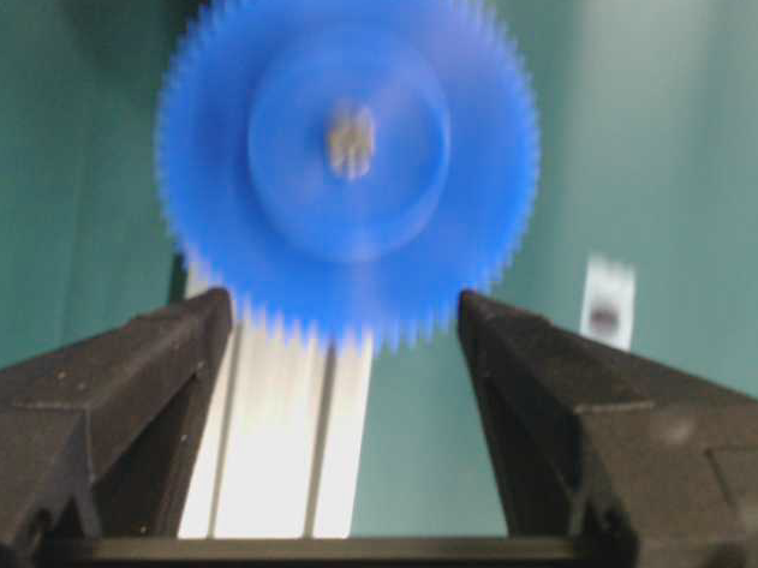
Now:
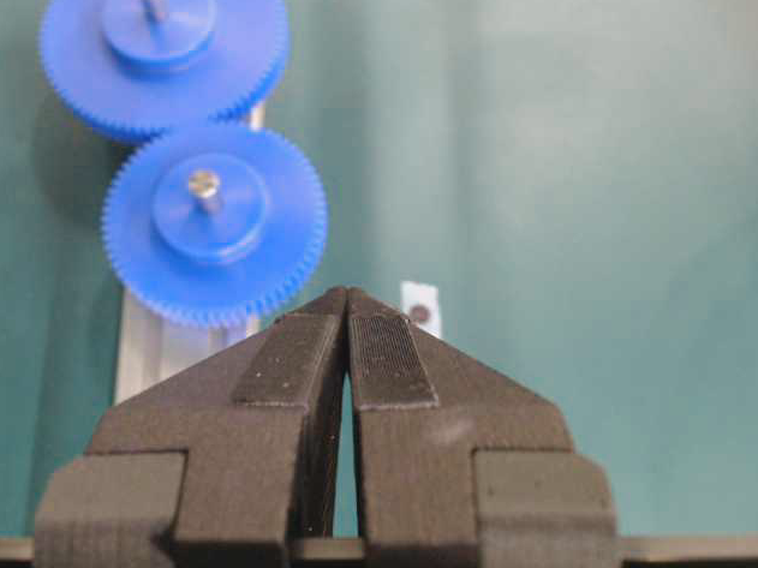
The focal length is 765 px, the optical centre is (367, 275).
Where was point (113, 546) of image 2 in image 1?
on the gripper
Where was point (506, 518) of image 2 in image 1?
on the gripper
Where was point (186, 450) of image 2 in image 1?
on the gripper
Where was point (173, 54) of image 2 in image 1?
out of view
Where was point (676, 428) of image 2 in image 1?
out of view
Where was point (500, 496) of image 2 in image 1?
on the gripper
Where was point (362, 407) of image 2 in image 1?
on the gripper
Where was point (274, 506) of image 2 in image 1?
on the gripper
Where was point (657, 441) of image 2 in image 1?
out of view
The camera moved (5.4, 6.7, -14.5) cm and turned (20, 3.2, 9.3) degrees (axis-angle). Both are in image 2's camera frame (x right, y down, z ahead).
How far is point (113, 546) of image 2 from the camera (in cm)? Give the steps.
Same point in image 1: it moves with the camera, so can't triangulate
Depth ≈ 7.7 cm
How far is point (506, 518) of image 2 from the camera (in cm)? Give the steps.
Same point in image 1: it moves with the camera, so can't triangulate
Depth ≈ 8.2 cm
